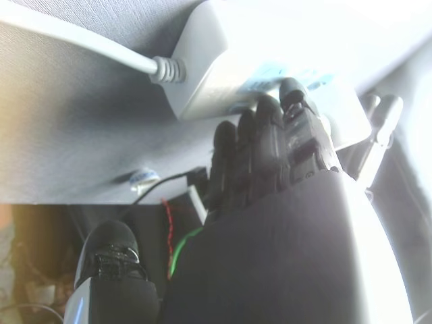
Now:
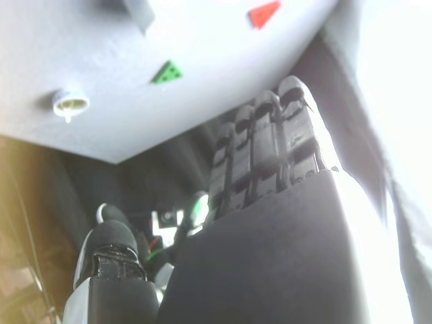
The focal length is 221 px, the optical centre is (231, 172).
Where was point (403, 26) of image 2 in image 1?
out of view
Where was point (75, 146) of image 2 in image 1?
[131, 199]
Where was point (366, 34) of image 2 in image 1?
[420, 100]
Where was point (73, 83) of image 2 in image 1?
[148, 164]
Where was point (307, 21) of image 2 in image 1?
[359, 88]
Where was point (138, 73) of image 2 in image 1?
[202, 149]
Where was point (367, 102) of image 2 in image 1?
[417, 163]
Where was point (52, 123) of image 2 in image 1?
[121, 190]
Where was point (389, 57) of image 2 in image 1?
out of view
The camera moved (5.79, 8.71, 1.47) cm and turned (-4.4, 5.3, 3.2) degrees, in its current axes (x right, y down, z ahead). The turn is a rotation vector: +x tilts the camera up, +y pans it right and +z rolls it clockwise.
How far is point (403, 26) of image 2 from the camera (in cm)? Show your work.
In image 1: out of view, so can't triangulate
Depth ≈ 41.3 cm
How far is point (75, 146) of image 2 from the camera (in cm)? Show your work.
In image 1: (131, 199)
Lens distortion: small
Corrected for the turn = (131, 199) rotated by (4.4, -5.3, -3.2) degrees = (107, 189)
Shift in y = 189 - 146 = 43 px
Pixels from centre = 189 - 172 = 17 px
Depth = (focal length · move down - pixels from centre · move ahead) / shift = (221 · 8.71 - 17 · 1.47) / 43 = (1924.91 - 24.99) / 43 = 1899.92 / 43 = 44.2 cm
